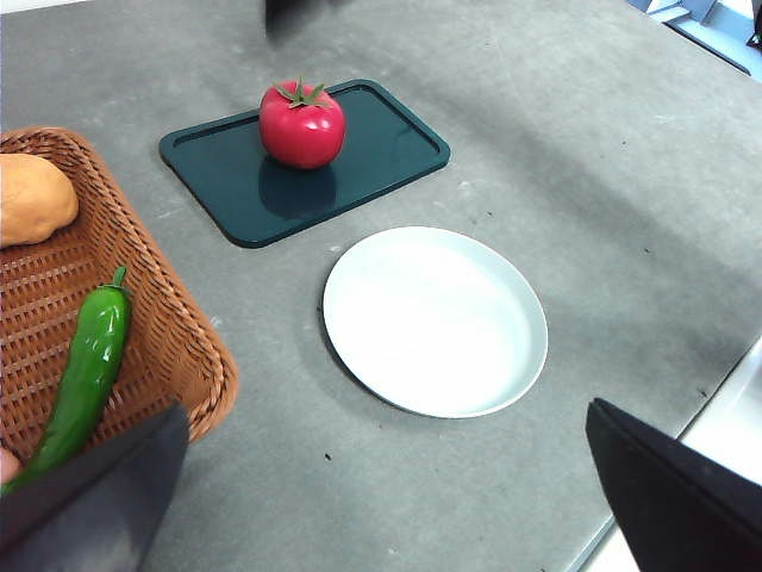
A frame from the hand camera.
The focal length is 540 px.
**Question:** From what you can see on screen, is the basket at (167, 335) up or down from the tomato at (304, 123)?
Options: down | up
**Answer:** down

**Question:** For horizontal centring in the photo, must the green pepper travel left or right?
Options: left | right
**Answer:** right

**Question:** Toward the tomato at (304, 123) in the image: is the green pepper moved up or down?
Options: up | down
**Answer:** up

